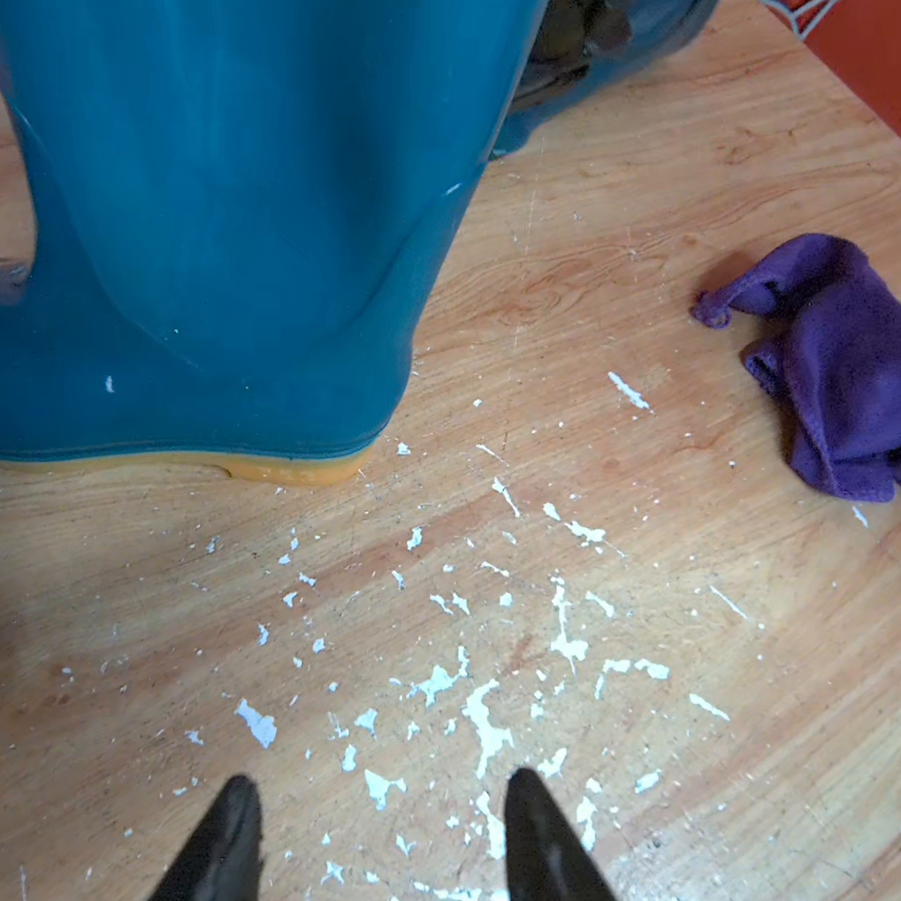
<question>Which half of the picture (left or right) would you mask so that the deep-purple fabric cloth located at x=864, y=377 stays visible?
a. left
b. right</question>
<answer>a</answer>
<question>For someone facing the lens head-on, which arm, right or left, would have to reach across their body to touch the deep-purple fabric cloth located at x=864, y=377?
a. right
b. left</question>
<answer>a</answer>
